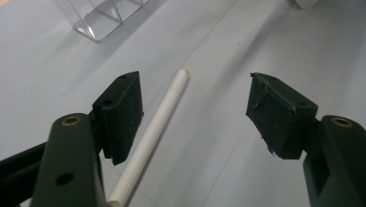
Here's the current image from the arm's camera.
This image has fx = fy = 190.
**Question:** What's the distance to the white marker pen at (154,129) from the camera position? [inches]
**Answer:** 6.7 in.

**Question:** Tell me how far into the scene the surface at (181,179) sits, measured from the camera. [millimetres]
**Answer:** 156 mm.

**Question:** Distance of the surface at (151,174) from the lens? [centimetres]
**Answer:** 15.9 cm.

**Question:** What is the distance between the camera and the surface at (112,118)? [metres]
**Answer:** 0.078 m.

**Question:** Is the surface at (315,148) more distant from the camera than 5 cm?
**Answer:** Yep.

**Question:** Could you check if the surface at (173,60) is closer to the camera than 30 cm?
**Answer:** Yep.

